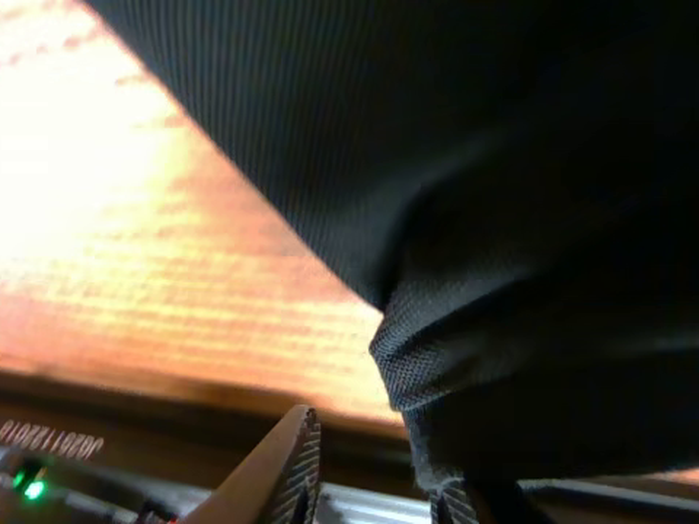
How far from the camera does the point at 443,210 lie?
7.1cm

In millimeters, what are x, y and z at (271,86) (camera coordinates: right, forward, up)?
(-11, 65, 24)

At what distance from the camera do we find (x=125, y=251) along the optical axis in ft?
0.37

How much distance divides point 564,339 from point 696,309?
0.02 meters

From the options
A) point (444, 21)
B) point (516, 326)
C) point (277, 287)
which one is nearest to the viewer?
point (444, 21)

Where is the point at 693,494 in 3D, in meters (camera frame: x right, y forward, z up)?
(0.097, 0.126, -0.065)

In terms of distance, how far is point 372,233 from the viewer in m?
0.08

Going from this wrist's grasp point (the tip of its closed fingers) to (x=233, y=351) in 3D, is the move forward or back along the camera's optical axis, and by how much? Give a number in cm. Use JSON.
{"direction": "forward", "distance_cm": 4.3}

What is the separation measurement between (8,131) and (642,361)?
0.379 feet

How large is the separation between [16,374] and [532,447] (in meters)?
0.22

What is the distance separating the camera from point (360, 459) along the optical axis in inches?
6.18

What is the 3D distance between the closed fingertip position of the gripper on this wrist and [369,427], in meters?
0.06

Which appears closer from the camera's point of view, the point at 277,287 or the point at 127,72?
the point at 127,72

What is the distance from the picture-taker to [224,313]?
0.12m

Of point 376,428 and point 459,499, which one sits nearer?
point 459,499

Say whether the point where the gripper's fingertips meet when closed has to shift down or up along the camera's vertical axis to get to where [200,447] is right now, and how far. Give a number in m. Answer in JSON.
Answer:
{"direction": "down", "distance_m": 0.028}

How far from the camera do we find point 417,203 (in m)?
0.07

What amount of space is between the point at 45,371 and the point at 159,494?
2.87 inches

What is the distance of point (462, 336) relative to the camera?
77 millimetres

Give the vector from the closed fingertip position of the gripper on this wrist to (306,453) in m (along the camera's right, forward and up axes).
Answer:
(-0.013, -0.002, -0.003)

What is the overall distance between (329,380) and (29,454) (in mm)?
116

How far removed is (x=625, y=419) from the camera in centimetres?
6.8

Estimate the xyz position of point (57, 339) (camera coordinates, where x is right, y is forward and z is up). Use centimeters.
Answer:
(-10.0, 16.7, -2.7)

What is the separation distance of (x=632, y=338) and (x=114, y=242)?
106 mm

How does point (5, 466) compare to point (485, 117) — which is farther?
point (5, 466)

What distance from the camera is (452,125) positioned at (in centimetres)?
6.2

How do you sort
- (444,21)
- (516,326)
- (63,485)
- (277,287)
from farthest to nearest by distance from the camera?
1. (63,485)
2. (277,287)
3. (516,326)
4. (444,21)
